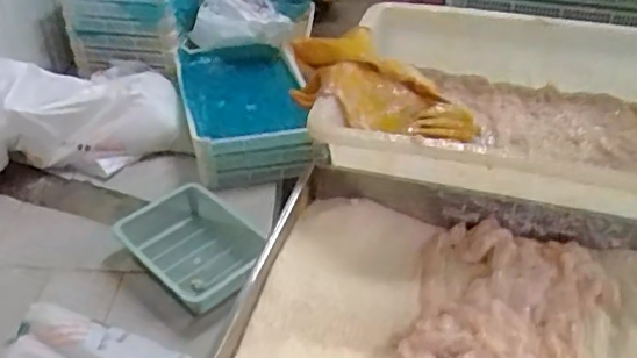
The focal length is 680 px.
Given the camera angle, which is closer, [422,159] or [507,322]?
[507,322]

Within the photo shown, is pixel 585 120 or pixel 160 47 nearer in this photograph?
pixel 585 120

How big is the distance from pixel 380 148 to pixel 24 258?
141.2 cm

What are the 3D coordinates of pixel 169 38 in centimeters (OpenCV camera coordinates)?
(-52.4, -49.1, 238.4)

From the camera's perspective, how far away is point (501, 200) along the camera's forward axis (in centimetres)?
74.3

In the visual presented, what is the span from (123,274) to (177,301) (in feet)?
0.681

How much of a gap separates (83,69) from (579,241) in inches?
81.40

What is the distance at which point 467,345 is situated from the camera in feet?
2.062

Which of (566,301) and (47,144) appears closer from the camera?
(566,301)

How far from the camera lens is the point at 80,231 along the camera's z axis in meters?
1.862

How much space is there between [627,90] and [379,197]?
0.506 m

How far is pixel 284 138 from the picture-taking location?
1879 mm

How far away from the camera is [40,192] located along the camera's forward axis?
2.001 meters

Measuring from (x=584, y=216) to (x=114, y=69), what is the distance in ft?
6.296

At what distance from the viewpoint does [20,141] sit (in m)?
2.091

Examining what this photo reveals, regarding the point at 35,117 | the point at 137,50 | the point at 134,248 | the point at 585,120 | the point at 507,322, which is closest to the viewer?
the point at 507,322

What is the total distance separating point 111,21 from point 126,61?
0.140 meters

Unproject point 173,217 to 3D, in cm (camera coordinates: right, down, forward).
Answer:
(-39.8, 10.7, 187.0)

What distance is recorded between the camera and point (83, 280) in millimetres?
1767

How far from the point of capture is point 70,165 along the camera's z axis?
81.44 inches

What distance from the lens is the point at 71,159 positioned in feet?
6.771

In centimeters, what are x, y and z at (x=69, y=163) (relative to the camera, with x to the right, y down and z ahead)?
(-76.0, -4.8, 207.1)

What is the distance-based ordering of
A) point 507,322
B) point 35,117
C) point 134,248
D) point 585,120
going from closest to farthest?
point 507,322, point 585,120, point 134,248, point 35,117
